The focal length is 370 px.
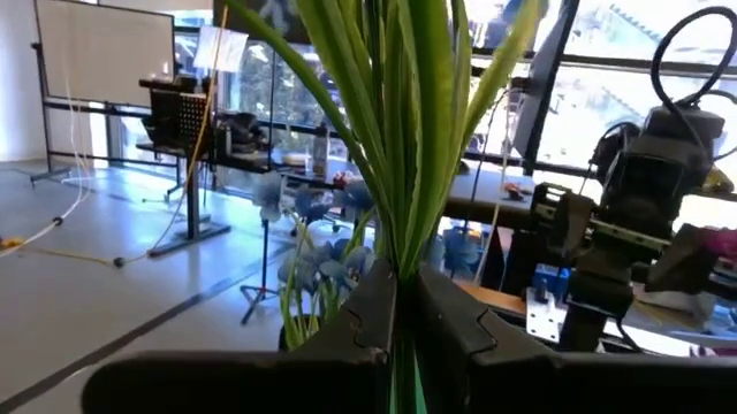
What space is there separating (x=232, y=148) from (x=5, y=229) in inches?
75.11

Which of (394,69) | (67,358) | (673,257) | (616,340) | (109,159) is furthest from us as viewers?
(109,159)

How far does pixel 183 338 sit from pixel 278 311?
519mm

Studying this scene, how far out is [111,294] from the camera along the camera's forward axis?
2123 mm

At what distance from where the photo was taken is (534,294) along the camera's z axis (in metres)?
0.754

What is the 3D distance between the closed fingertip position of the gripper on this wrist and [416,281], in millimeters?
18

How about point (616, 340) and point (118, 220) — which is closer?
point (616, 340)

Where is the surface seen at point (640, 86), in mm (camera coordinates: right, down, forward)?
(2191, -1013, 3005)

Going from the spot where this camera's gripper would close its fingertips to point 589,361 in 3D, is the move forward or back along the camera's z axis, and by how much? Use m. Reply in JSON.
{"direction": "back", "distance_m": 0.075}

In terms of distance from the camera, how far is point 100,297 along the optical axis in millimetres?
2086

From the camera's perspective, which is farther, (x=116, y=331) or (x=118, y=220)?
(x=118, y=220)

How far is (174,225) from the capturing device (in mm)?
3140

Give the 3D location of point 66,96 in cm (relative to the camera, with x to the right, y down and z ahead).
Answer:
(-294.4, -110.8, 354.7)

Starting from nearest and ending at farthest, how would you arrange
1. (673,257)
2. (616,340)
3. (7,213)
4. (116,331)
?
(673,257)
(616,340)
(116,331)
(7,213)

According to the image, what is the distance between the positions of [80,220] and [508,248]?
3.437 meters

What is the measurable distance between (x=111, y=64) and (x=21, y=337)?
278.1cm

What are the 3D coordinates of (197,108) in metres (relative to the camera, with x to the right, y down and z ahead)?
(-1.008, -0.591, 2.139)

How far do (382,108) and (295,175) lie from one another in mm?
2051

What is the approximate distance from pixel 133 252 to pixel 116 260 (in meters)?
0.165

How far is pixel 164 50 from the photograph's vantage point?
3480mm

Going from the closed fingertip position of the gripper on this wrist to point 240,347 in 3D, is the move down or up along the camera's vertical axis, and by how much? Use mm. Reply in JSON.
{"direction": "down", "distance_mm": 661}

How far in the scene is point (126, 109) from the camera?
11.977 ft

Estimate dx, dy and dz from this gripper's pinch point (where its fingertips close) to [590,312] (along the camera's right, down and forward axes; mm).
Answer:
(330, 139, 468)

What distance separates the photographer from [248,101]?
12.329 feet

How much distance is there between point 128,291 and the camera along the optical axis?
218.5 cm

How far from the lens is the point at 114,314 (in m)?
1.961

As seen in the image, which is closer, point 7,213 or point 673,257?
point 673,257
